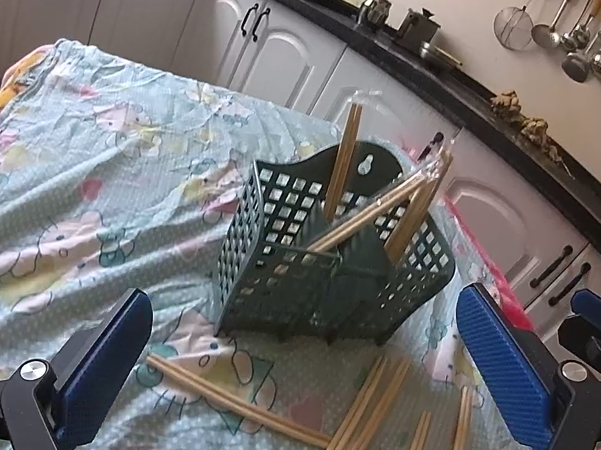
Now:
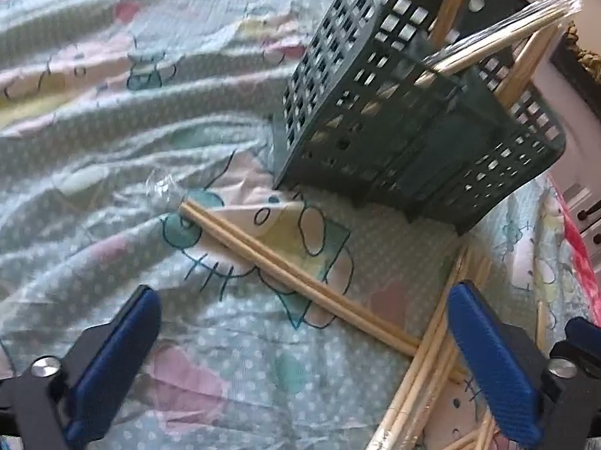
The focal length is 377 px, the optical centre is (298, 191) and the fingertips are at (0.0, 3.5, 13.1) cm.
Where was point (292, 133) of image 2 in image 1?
[224, 290]
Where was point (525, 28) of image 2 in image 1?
[394, 199]
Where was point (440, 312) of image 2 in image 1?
[352, 411]
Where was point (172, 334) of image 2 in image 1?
[149, 442]
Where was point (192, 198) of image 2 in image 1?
[154, 352]
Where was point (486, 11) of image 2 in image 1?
[373, 173]
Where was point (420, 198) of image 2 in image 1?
[334, 326]
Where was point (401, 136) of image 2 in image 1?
[304, 292]
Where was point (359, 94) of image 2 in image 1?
[269, 262]
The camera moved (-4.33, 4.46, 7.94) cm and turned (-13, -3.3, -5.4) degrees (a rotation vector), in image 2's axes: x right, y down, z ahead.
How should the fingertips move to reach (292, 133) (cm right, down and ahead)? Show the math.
Same point in image 1: (224, 290)
Lens distortion: too large to triangulate
Depth by eye ≈ 21.9 cm
Right of the camera = (x − centre x) × depth / focal length = (292 − 298) × 21.9 / 377 = -0.3 cm
Down from the camera = (y − centre y) × depth / focal length = (133 − 191) × 21.9 / 377 = -3.4 cm
From the fingertips = (right, down, depth) − fingertips = (-0.3, -3.4, 21.9) − (0.0, 3.5, 13.1) = (-0.3, -6.9, 8.8) cm
Would the fingertips close on that exact spot? no
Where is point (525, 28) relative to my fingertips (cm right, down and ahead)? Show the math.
Same point in image 1: (394, 199)
Lens distortion: too large to triangulate
Depth by eye ≈ 15.9 cm
Right of the camera ≈ 12.0 cm
Down from the camera ≈ -8.7 cm
From the fingertips = (right, down, depth) − fingertips = (12.0, -8.7, 15.9) − (0.0, 3.5, 13.1) = (12.0, -12.2, 2.8) cm
Would the fingertips close on that exact spot? no
